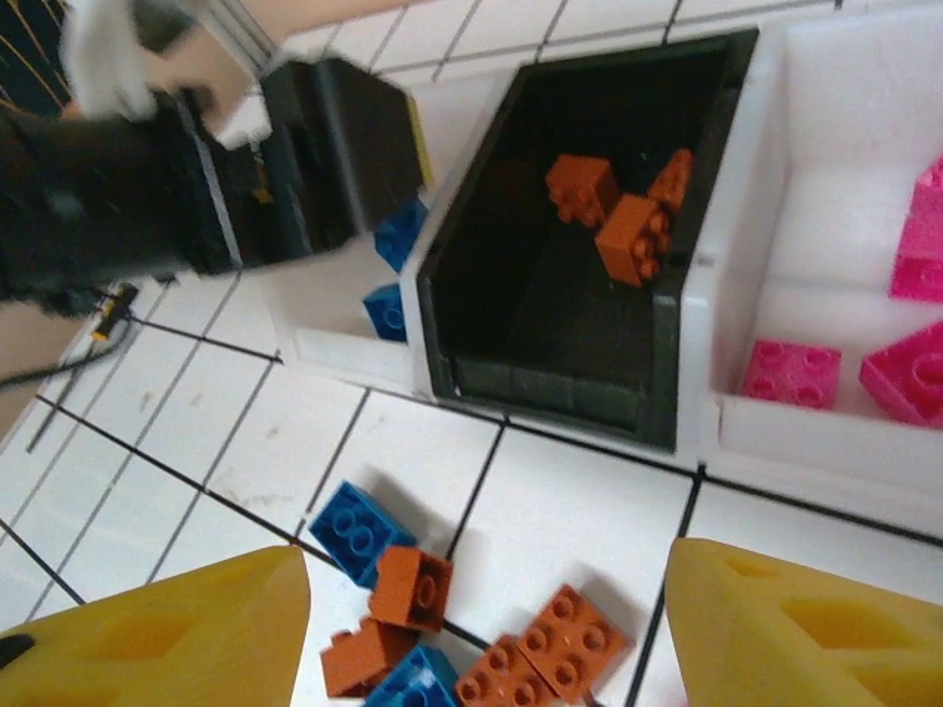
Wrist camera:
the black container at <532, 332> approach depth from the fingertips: 22.4 centimetres
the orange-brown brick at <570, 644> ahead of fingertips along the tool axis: 8.2 centimetres
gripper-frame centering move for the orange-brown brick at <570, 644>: 3.6 centimetres to the right, 12.4 centimetres down
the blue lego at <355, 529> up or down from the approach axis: down
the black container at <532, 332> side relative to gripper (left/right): right
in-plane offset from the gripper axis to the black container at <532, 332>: 3.1 centimetres to the right, 5.6 centimetres down
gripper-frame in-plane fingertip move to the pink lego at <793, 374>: 12.4 centimetres to the right, 3.4 centimetres down
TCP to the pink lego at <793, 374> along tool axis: 13.3 centimetres
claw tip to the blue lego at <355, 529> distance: 21.3 centimetres
